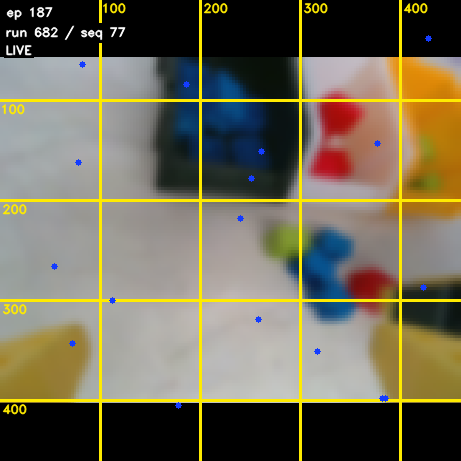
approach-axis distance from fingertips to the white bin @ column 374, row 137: 25.3 cm
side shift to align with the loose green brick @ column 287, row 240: right by 5.3 cm
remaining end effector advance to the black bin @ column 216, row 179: 16.4 cm
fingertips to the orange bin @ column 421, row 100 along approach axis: 34.5 cm
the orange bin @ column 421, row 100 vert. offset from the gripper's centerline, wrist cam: up by 6.5 cm
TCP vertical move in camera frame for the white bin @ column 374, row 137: up
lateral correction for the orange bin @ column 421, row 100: right
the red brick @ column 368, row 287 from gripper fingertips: 22.5 cm
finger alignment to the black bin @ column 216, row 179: left by 0.9 cm, then up by 0.7 cm
